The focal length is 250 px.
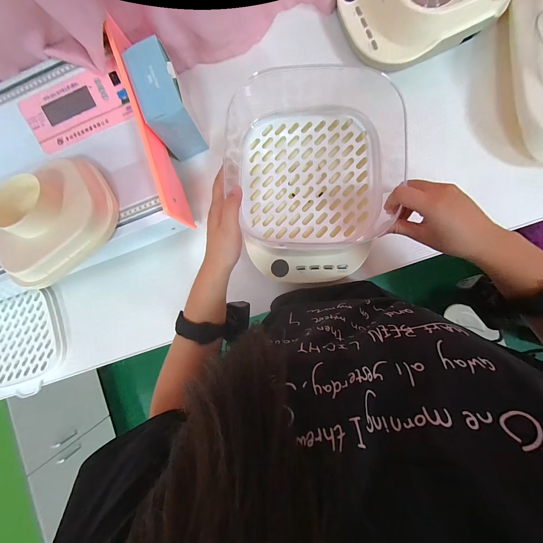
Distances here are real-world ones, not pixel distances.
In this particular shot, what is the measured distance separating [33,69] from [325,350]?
0.75 metres

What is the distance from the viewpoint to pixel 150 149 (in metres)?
0.42

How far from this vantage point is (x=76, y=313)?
613mm

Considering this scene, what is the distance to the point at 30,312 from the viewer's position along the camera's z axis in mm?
588

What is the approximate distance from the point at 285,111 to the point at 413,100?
32.6 centimetres

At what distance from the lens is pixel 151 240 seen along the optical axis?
504 mm

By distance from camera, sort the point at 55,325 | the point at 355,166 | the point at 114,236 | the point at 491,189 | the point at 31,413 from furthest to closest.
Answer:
the point at 31,413, the point at 55,325, the point at 491,189, the point at 114,236, the point at 355,166

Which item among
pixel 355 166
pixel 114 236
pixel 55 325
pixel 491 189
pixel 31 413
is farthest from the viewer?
pixel 31 413

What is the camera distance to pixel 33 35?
450 mm

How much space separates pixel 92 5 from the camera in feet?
1.30

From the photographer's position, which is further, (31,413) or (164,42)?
(31,413)

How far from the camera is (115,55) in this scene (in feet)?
1.42

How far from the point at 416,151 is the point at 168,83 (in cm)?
52.4

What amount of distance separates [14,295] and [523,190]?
1.11m

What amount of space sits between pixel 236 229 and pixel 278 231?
0.12 metres

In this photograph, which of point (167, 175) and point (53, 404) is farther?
point (53, 404)

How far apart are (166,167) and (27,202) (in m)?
0.24

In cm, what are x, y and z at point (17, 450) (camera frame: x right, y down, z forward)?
(-103.4, 72.9, 103.6)

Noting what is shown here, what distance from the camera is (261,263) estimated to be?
48.8cm

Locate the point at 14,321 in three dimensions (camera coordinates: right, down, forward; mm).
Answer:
(-597, 117, 592)

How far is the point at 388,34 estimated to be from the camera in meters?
0.47

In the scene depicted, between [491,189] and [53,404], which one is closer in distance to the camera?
[491,189]

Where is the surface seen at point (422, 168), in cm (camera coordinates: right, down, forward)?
(34.3, -23.5, 57.9)
